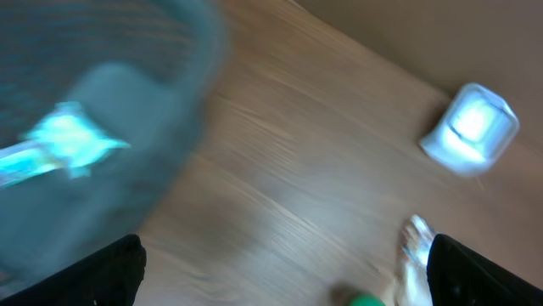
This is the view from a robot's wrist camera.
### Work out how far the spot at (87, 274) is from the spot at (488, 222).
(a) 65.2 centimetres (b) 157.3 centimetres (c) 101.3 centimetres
(a)

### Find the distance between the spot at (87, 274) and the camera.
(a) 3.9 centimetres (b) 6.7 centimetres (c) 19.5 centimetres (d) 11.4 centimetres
(b)

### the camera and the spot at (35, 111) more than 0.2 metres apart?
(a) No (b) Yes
(b)

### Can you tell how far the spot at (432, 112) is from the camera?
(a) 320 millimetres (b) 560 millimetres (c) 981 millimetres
(b)

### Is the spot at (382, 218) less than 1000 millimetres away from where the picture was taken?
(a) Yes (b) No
(a)

